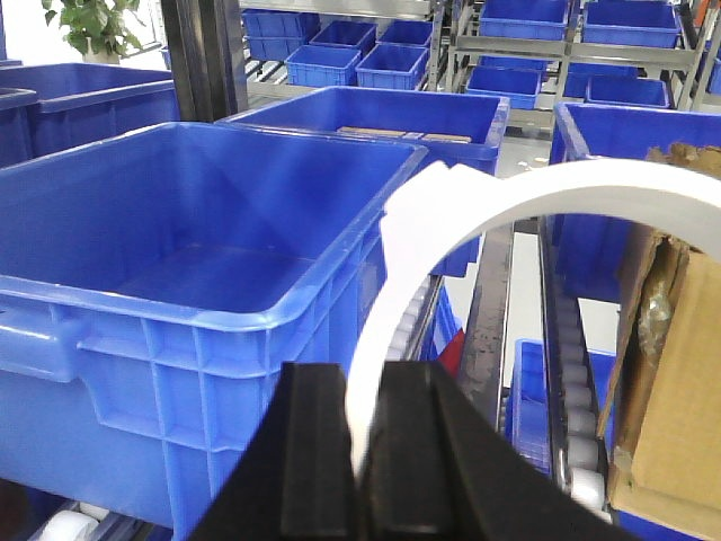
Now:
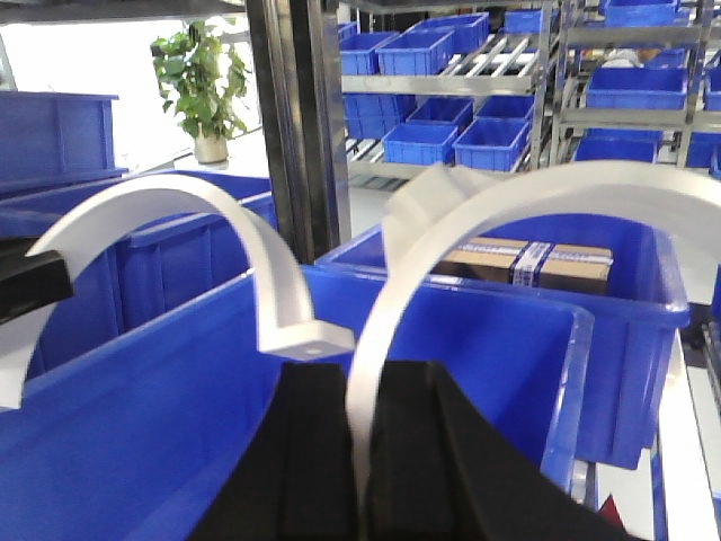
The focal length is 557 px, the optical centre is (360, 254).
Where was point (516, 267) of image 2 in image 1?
hidden
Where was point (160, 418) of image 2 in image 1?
[85, 229]
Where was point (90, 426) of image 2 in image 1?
[29, 220]
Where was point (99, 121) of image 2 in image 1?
out of view
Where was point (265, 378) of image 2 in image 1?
[173, 220]
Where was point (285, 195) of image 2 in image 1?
[186, 82]
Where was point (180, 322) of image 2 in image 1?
[98, 153]
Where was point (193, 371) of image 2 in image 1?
[111, 197]
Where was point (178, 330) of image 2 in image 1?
[96, 159]
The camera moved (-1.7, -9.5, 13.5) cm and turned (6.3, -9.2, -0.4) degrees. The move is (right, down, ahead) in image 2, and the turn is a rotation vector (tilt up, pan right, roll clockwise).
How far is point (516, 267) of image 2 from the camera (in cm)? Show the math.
Match in image 1: hidden, so can't triangulate
Depth ≈ 80.9 cm
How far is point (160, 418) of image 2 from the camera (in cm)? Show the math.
Match in image 1: (85, 229)
Lens distortion: small
Without the rotation = (85, 229) rotated by (-6.3, 9.2, 0.4) degrees = (189, 289)
Shift in y = 289 - 418 = -129 px
Pixels from centre = 289 - 254 = 35 px
Depth = (focal length * move down - pixels from centre * move ahead) / shift = (557 * (-9.5) - 35 * 13.5) / (-129) = (-5291.5 - 472.5) / (-129) = -5764 / (-129) = 44.7 cm
